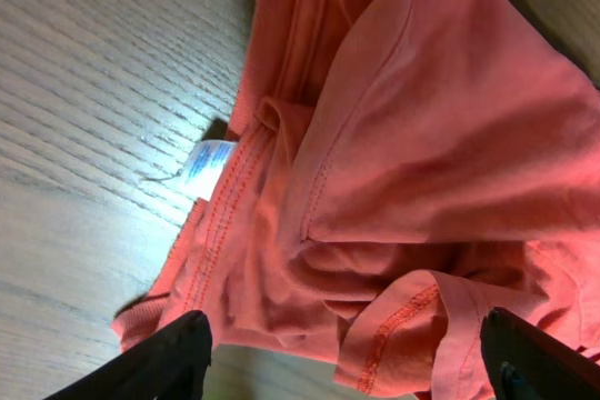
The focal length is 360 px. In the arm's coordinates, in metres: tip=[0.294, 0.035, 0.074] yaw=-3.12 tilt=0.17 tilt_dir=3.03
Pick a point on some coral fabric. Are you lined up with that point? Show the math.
Coral fabric: at (447, 187)
Spot straight below the gripper: (321, 221)
Offset right in the image: about 0.053 m
Offset up in the image: about 0.010 m
Image right, in the arm's axes = (cos(yaw), sin(yaw)) = (cos(-3.12), sin(-3.12)) = (-1.000, -0.022)
Image up, in the arm's axes = (-sin(yaw), cos(yaw)) = (0.022, -1.000)
Move = offset right * image right + offset up * image up = 0.053 * (-1.000, -0.022) + 0.010 * (0.022, -1.000) = (-0.053, -0.011) m
Target = tip + move = (0.294, 0.035) + (-0.053, -0.011) = (0.241, 0.024) m
Length of the move = sqrt((-0.053)^2 + (-0.011)^2) = 0.054 m
Lined up (within 0.02 m)? 0.054 >= 0.02, so no
